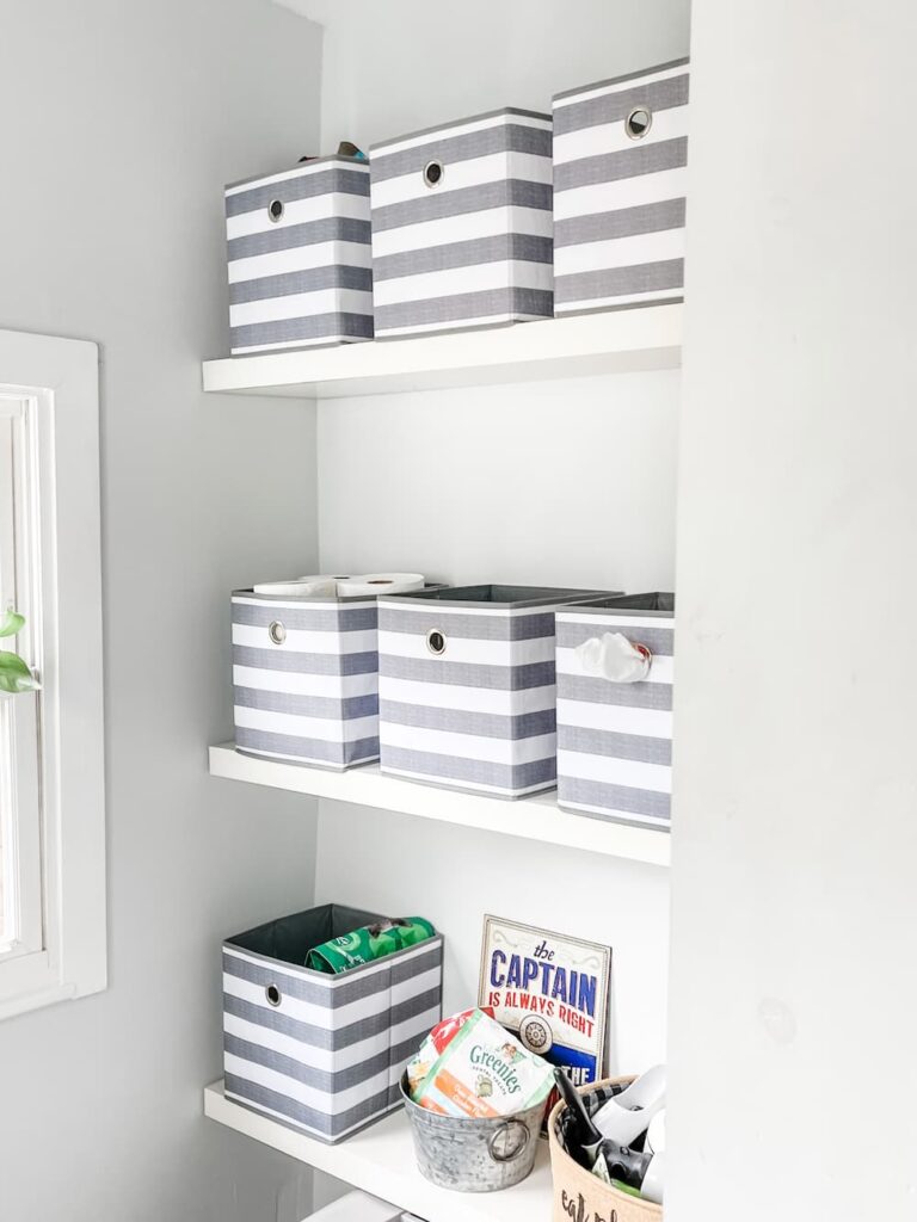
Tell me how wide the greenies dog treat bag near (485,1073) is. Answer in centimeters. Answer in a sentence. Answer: The span of the greenies dog treat bag near (485,1073) from edge to edge is 20 cm.
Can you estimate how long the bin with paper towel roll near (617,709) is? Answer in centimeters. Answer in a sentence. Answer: The maximum extent of the bin with paper towel roll near (617,709) is roughly 28 cm.
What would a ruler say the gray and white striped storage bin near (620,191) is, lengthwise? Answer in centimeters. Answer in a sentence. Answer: Measured along its longest side, the gray and white striped storage bin near (620,191) is about 28 cm.
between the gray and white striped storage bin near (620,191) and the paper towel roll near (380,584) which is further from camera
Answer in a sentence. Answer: Depth comparison of the gray and white striped storage bin near (620,191) and the paper towel roll near (380,584): the farther is the paper towel roll.
